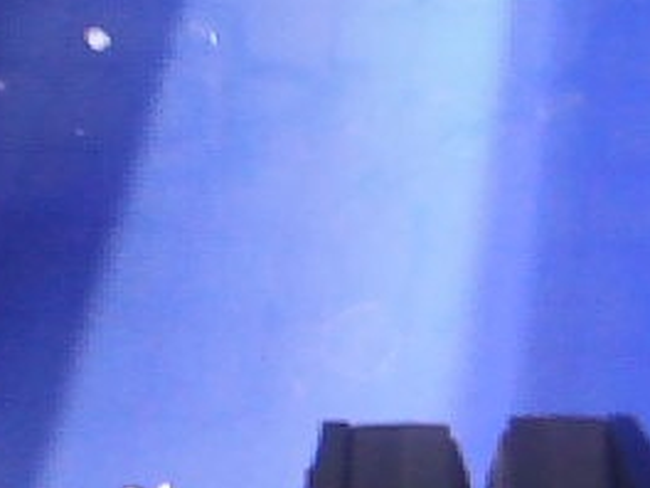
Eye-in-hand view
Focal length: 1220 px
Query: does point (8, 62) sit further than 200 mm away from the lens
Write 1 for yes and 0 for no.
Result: 1
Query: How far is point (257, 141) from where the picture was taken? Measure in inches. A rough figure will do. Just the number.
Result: 16
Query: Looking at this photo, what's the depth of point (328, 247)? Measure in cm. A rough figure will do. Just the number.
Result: 38
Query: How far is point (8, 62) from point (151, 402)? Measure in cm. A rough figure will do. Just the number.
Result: 14
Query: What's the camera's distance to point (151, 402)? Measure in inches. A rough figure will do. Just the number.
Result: 14
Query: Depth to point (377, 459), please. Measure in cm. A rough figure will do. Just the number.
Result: 10
